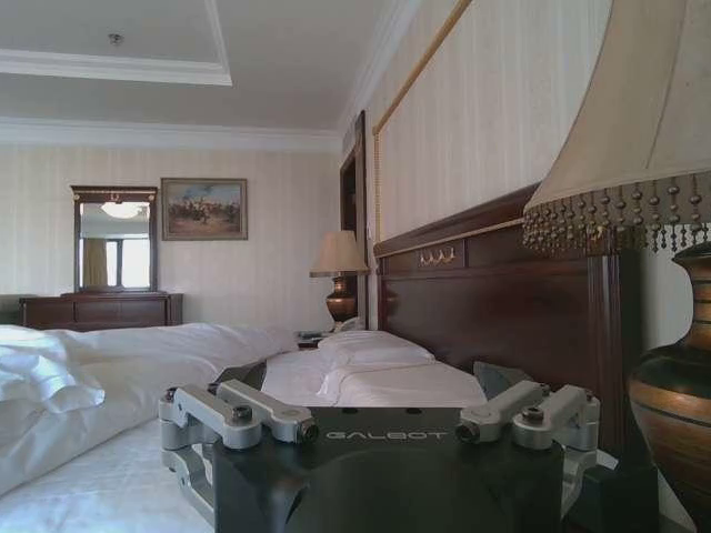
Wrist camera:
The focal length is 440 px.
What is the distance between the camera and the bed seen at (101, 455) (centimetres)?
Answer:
97
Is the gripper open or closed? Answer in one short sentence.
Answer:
The gripper is open.
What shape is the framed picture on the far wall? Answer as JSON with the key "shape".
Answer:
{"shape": "rectangle"}
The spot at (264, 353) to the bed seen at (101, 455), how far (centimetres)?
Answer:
106
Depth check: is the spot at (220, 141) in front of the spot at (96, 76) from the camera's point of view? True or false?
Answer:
false
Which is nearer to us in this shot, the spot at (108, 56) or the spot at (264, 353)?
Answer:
spot at (264, 353)
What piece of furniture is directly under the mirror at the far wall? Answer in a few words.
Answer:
a dark wooden dresser
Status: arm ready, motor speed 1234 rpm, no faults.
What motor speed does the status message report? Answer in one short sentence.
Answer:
The reported motor speed is 1234 rpm.
